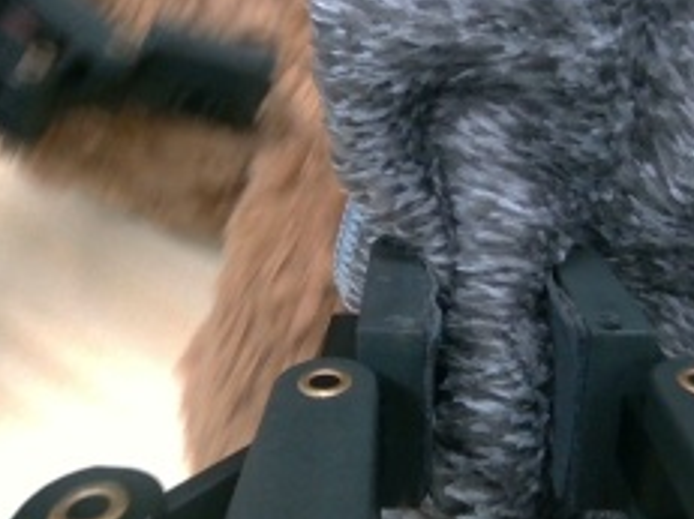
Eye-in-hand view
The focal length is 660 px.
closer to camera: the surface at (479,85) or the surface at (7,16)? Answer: surface at (479,85)
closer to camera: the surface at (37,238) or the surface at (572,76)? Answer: surface at (572,76)
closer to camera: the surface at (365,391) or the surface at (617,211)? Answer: surface at (365,391)
